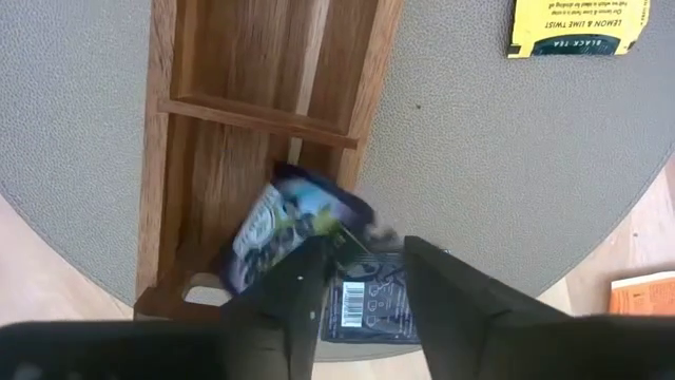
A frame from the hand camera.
Q: In the gripper's frame of reference, is the wooden tray located at <211, 116> up or down from the jaws' axis, and how much? Roughly is fine. Tell me briefly.
A: You need 4 centimetres up.
Q: gap between jaw tips and the dark blue sachet located at <285, 228>? Roughly is fine. Tell me briefly.
A: Around 3 centimetres, I'd say.
Q: From the wrist camera, does the wooden tray located at <211, 116> show up left or right of the gripper? Tell me briefly.
A: Left!
Q: how far forward must the claw go to be level with the wooden tray located at <211, 116>
Roughly is fine. Tell me briefly.
A: 2 centimetres forward.
